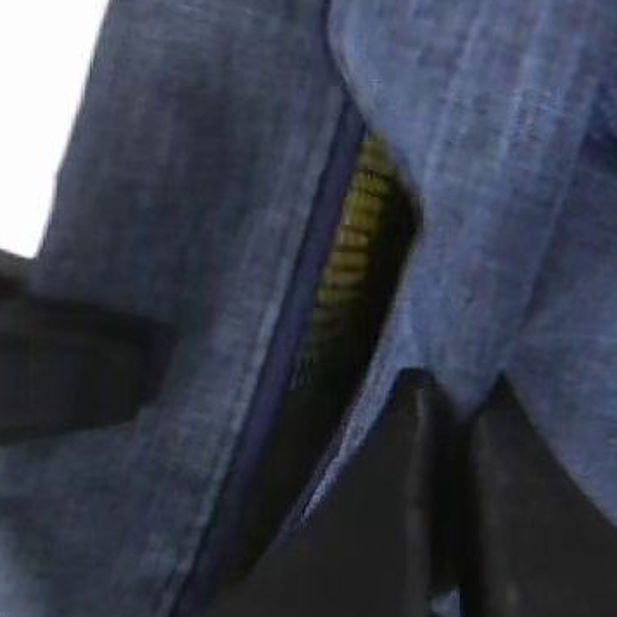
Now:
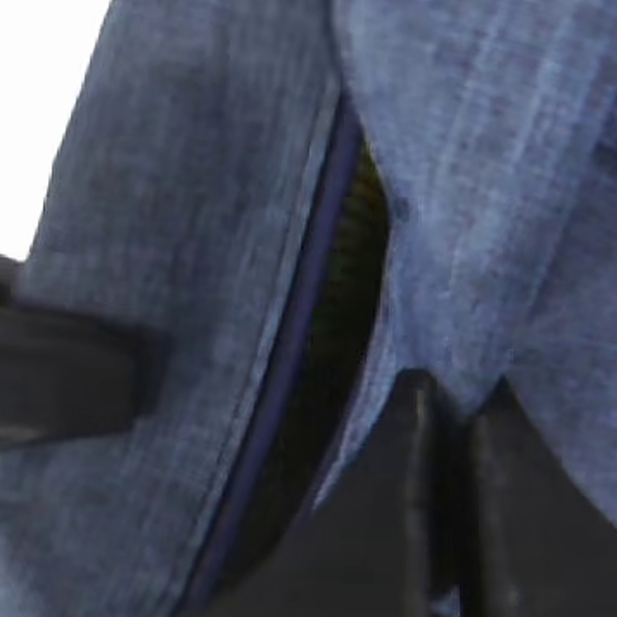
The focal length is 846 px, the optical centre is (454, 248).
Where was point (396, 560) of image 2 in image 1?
on the gripper
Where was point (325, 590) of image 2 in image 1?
on the gripper
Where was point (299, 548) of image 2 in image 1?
on the gripper
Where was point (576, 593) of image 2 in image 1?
on the gripper
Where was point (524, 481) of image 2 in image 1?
on the gripper
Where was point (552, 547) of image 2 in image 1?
on the gripper
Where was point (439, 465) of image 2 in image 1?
on the gripper
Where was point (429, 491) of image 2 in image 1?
on the gripper
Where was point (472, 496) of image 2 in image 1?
on the gripper
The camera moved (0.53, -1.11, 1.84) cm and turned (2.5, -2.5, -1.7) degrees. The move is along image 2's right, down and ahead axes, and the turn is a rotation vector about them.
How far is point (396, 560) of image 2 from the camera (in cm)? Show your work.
Match in image 1: it moves with the camera, so can't triangulate
Depth by eye ≈ 7.3 cm
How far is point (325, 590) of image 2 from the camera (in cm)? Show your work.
Match in image 1: it moves with the camera, so can't triangulate
Depth by eye ≈ 6.9 cm
